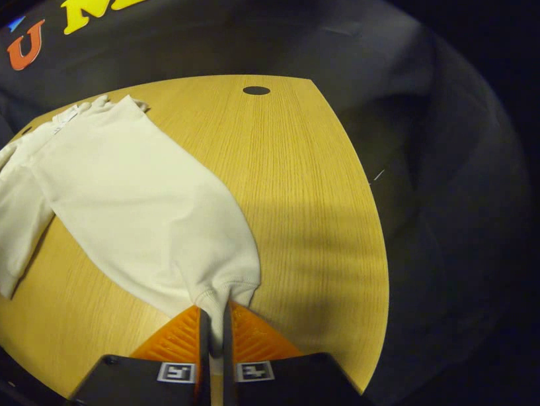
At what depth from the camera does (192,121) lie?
306mm

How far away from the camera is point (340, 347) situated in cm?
13.3

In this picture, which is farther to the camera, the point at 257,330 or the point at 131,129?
the point at 131,129

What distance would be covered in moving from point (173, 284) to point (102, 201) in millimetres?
140

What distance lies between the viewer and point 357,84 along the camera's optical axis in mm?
485

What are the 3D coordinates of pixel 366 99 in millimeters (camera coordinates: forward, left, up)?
(523, -314, 346)

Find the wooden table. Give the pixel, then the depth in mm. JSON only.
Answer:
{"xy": [307, 192], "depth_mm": 235}

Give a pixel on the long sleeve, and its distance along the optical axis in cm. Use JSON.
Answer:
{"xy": [224, 289], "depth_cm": 14.0}

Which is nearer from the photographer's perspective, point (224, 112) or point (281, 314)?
point (281, 314)

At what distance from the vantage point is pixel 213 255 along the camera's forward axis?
155 millimetres

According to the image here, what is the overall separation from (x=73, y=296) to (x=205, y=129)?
0.303 meters

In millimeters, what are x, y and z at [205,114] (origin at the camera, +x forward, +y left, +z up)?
(322, 99, 174)

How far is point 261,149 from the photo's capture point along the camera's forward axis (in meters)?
0.272

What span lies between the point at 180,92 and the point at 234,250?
42.6 centimetres

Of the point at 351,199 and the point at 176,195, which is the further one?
the point at 351,199

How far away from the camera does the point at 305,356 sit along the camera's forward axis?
0.067 metres

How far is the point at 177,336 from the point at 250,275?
0.275 feet

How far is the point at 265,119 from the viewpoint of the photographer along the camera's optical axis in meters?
0.322

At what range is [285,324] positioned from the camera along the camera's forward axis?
143 millimetres
